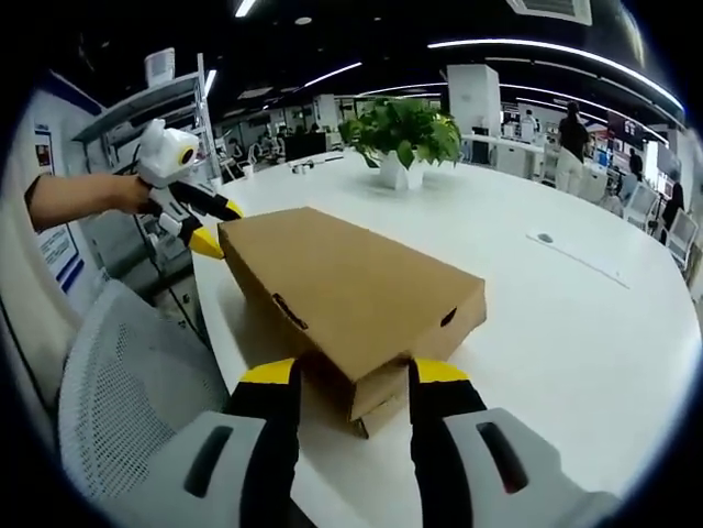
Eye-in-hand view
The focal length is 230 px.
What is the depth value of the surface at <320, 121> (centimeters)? about 557.7 cm
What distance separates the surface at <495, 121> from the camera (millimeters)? about 3937 mm
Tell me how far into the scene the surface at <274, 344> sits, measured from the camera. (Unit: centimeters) about 26.2 cm
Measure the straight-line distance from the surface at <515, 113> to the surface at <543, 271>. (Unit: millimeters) about 6770 mm
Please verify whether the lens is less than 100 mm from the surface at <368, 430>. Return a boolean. false
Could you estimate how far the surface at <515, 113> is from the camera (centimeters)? about 408.7 cm
